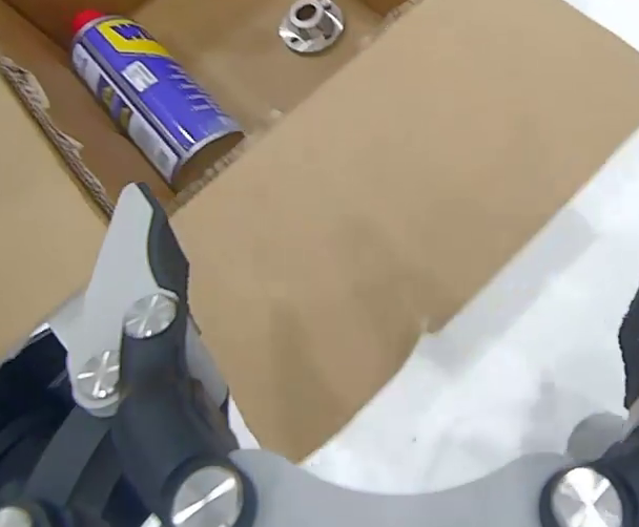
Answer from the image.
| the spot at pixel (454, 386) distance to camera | 13.7 in. |
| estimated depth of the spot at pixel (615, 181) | 13.2 in. |
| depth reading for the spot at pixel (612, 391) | 12.5 in. |
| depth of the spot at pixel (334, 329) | 8.2 in. |
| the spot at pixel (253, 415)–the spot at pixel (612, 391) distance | 9.4 in. |
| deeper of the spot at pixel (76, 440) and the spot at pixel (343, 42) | The spot at pixel (343, 42). |
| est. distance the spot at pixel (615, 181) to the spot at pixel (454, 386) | 7.4 in. |
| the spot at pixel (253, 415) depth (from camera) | 8.3 in. |
